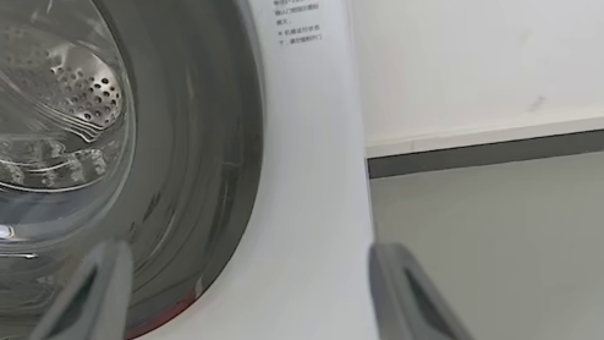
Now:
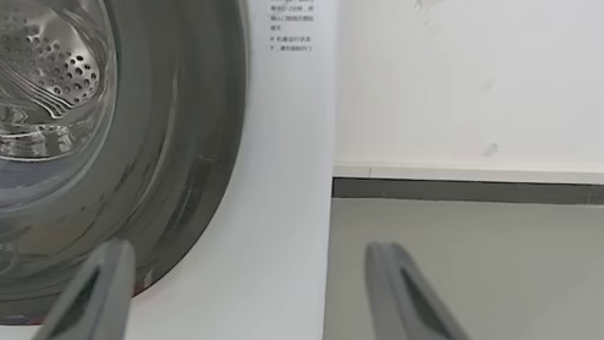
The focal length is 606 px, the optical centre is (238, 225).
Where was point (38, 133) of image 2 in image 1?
[74, 161]
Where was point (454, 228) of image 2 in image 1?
[508, 191]
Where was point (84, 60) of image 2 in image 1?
[110, 82]
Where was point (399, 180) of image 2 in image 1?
[443, 150]
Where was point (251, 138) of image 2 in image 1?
[276, 135]
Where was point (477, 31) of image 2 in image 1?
out of view
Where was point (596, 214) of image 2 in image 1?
out of view
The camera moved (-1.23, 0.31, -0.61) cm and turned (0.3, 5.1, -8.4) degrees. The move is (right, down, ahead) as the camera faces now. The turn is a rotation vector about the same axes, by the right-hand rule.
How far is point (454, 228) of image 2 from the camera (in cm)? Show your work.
Match in image 1: (508, 191)
Lens distortion: small
Corrected for the turn = (508, 191) rotated by (-0.3, -5.1, 8.4) degrees = (448, 230)
Disparity in x = 448 - 454 = -6 px, too small to triangulate
Depth ≈ 106.0 cm
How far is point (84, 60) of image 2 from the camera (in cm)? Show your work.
Match in image 1: (110, 82)
Lens distortion: small
Corrected for the turn = (110, 82) rotated by (-0.3, -5.1, 8.4) degrees = (76, 61)
Disparity in x = 76 - 84 = -8 px, too small to triangulate
Depth ≈ 47.3 cm
